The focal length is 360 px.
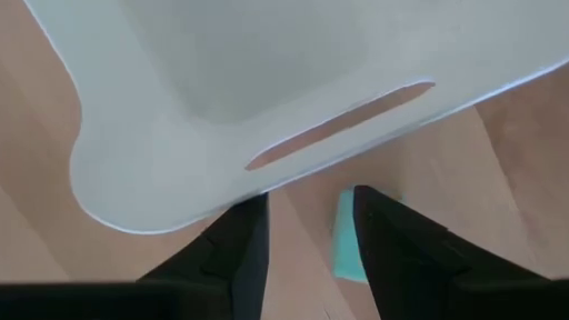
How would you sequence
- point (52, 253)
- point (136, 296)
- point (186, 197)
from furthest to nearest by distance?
point (52, 253) → point (186, 197) → point (136, 296)

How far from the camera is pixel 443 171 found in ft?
0.54

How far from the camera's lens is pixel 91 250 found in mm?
210

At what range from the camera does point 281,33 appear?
0.15 meters

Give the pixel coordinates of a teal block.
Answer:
(345, 236)

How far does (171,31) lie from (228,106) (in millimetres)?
40

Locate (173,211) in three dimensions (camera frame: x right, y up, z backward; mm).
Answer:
(-33, -15, -105)

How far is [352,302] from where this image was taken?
0.20 m

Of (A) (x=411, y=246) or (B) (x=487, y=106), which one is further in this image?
(B) (x=487, y=106)

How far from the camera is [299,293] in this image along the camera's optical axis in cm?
19.7

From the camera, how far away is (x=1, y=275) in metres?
0.23

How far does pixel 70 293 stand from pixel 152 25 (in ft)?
0.46

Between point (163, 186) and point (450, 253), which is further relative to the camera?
point (163, 186)

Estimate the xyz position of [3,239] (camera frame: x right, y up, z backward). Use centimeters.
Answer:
(-17.3, -4.9, -21.6)

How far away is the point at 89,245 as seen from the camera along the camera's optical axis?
0.21m

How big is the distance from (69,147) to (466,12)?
0.20m

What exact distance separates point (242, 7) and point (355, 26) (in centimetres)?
4.7

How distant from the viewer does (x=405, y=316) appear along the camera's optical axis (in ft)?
0.25
